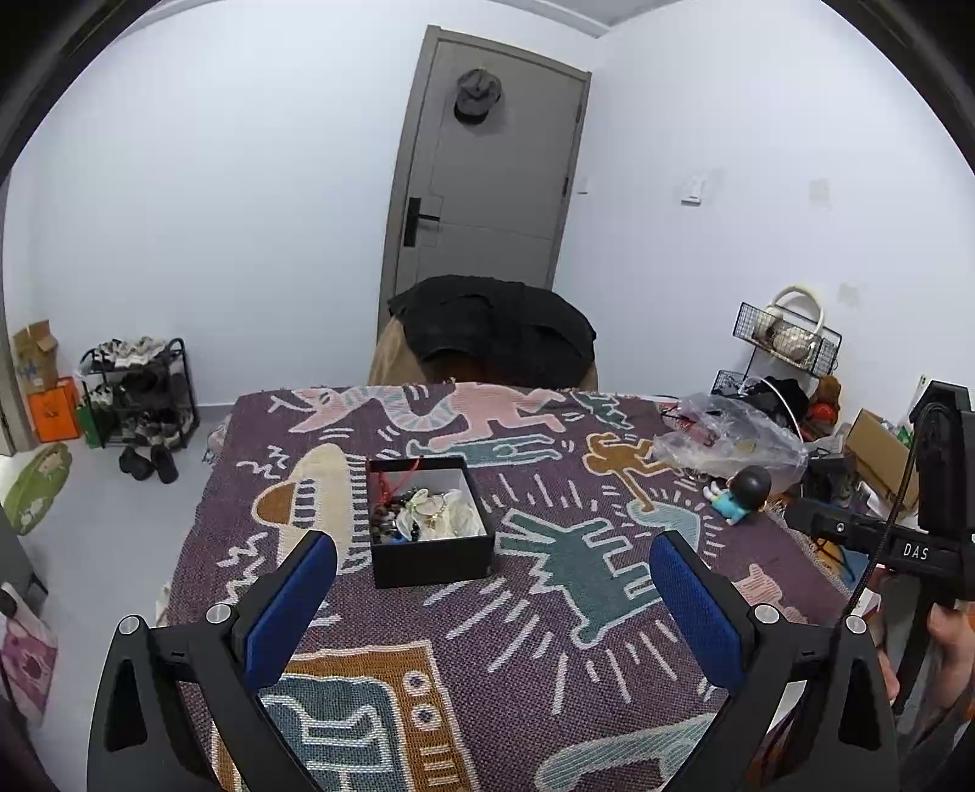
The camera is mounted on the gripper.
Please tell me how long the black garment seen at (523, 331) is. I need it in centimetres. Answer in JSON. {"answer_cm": 48.6}
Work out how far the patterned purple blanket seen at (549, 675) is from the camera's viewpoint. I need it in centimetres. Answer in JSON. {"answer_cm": 24.8}
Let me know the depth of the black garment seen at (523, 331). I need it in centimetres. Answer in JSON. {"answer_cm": 82.7}
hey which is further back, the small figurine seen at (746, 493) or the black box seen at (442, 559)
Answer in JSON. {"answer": "small figurine"}
